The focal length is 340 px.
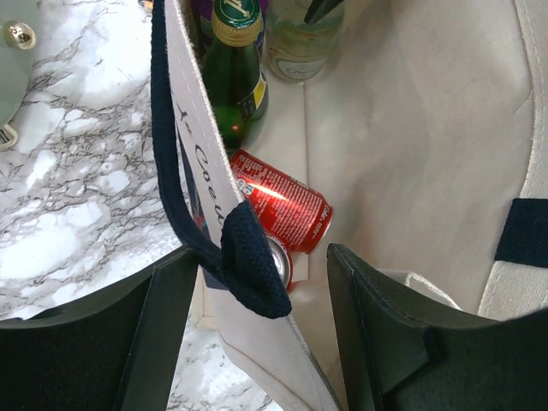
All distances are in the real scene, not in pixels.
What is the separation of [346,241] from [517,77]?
0.607 feet

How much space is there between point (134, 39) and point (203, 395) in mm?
377

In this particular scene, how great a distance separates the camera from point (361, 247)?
11.79 inches

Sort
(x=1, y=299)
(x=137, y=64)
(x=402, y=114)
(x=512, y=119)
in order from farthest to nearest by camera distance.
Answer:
(x=137, y=64) → (x=1, y=299) → (x=402, y=114) → (x=512, y=119)

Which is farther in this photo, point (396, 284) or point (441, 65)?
point (441, 65)

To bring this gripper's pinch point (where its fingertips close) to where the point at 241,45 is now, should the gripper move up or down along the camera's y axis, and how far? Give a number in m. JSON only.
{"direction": "up", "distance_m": 0.117}

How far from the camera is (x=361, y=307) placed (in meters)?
0.092

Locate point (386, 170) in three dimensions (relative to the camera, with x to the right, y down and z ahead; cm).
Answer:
(9.6, -3.5, 29.5)

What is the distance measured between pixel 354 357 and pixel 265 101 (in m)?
0.228

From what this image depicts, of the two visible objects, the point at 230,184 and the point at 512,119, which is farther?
the point at 512,119

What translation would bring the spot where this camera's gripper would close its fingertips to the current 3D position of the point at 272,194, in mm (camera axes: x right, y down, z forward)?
(3, -32, 154)

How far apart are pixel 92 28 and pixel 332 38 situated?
25.6 cm

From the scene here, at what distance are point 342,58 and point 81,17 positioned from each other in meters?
0.280

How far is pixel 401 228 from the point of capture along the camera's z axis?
26.0cm

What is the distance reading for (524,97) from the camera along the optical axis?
19.0 centimetres

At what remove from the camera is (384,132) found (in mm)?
301

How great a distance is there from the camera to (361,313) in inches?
3.64

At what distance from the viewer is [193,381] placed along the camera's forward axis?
328mm

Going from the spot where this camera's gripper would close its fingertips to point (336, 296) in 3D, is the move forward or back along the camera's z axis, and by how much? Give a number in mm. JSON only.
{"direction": "back", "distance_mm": 22}

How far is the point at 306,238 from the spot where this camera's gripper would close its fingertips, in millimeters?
166

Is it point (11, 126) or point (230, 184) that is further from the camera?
point (11, 126)

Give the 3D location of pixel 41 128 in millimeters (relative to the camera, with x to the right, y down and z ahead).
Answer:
(-237, -81, 333)

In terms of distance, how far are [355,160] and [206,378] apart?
26.3 cm

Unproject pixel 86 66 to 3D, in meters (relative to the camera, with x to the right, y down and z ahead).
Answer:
(-0.200, -0.151, 0.348)

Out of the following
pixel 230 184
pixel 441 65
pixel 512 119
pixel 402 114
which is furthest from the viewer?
pixel 402 114

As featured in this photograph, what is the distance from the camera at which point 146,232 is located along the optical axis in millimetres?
338

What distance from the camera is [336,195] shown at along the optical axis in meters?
0.354
